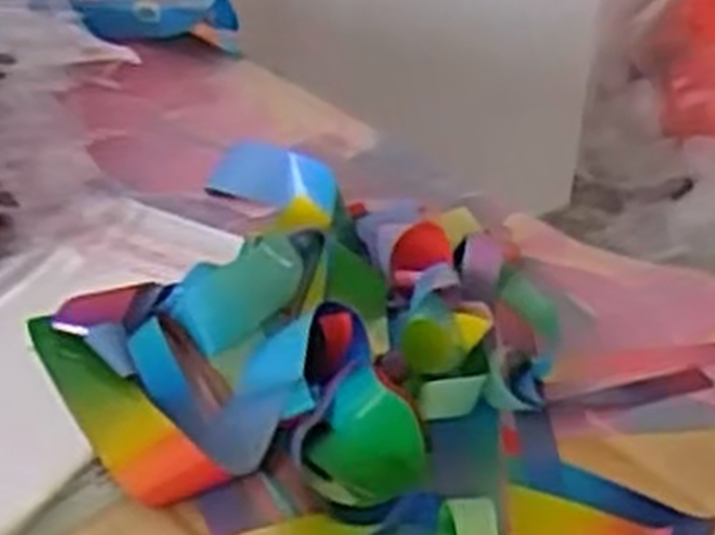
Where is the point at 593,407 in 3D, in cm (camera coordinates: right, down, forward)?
(13.2, 7.8, 74.4)

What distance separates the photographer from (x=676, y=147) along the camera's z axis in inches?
81.81

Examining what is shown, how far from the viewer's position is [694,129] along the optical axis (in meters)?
2.082

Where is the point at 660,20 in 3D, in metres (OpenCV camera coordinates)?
(0.511, -0.416, 2.216)

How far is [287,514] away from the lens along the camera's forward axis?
0.677 meters

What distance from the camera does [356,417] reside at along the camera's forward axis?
0.696 meters

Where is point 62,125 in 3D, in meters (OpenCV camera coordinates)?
(-0.221, -0.107, 1.007)

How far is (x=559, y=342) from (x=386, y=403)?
14.0 centimetres

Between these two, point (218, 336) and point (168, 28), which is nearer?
point (218, 336)

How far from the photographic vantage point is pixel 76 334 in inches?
31.36

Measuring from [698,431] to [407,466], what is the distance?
163 mm

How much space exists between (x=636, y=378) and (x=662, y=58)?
5.270ft

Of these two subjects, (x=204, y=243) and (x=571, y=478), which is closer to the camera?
(x=571, y=478)

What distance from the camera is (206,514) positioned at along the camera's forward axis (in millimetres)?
673

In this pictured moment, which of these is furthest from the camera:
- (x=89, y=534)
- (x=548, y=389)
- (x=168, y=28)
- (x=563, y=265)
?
(x=168, y=28)

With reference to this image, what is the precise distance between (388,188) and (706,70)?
1.212 metres

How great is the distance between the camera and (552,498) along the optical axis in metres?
0.674

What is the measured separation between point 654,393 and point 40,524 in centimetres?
34.2

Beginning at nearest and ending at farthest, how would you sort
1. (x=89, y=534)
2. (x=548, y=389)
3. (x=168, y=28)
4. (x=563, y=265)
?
(x=89, y=534)
(x=548, y=389)
(x=563, y=265)
(x=168, y=28)

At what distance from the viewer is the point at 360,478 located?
27.14 inches

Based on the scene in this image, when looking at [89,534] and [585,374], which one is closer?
[89,534]

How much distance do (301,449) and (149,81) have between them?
0.517 metres

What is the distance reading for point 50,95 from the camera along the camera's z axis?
39.85 inches
